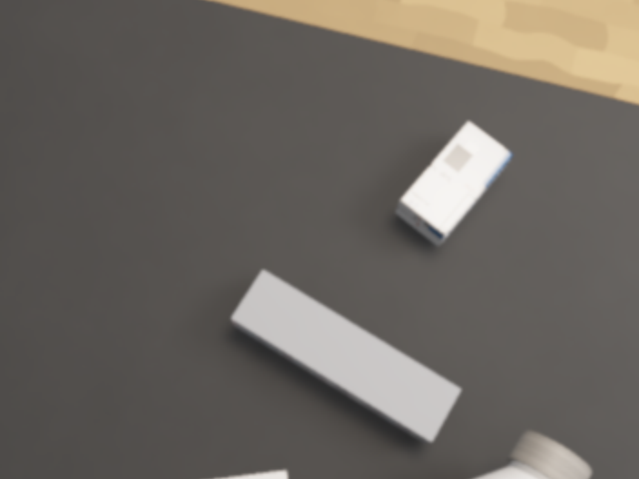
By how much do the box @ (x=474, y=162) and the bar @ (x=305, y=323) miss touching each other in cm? Approx. 5.7 centimetres.
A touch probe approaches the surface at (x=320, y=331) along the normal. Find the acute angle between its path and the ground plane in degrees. Approx. 90 degrees.
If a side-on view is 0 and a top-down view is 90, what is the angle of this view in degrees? Approx. 73 degrees.
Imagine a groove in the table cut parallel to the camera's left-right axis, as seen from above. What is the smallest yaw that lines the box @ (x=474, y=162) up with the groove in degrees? Approx. 50 degrees.
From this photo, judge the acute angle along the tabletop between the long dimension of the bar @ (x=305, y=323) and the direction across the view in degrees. Approx. 31 degrees.
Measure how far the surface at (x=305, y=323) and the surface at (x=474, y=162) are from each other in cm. Approx. 11.0 centimetres.
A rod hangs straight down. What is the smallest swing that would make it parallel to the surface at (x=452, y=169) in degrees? Approx. 90 degrees.
